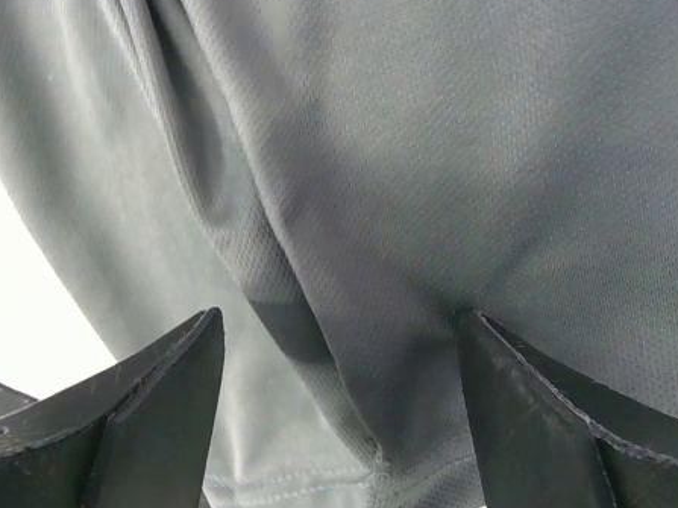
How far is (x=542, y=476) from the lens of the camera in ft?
0.288

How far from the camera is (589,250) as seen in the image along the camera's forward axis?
129 millimetres

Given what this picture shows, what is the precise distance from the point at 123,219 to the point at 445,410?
10.7cm

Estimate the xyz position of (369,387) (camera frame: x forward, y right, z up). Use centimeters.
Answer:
(15.7, 0.8, -3.5)

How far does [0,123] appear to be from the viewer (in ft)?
0.545

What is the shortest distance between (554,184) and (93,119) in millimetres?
122

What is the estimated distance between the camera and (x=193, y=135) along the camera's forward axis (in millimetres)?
149

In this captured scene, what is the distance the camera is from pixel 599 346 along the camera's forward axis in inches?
5.42

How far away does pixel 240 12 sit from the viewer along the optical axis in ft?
0.429

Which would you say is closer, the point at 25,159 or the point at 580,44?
the point at 580,44

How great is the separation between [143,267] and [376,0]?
10.7cm

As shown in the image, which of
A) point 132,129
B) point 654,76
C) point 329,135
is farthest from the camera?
point 132,129

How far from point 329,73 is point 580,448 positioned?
0.092 m

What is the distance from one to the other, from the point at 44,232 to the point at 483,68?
13.7 cm

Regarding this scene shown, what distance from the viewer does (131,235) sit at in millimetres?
179

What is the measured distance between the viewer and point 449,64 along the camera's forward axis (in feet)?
0.398

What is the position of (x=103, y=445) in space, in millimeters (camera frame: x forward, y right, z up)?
(76, -30, -24)

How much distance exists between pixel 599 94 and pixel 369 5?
49mm

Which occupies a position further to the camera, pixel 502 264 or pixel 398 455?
pixel 398 455

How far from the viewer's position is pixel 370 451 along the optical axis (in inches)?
6.55

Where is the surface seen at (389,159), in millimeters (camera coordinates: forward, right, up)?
(134, 11, 21)

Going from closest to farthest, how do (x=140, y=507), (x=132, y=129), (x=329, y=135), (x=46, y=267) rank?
1. (x=140, y=507)
2. (x=329, y=135)
3. (x=132, y=129)
4. (x=46, y=267)
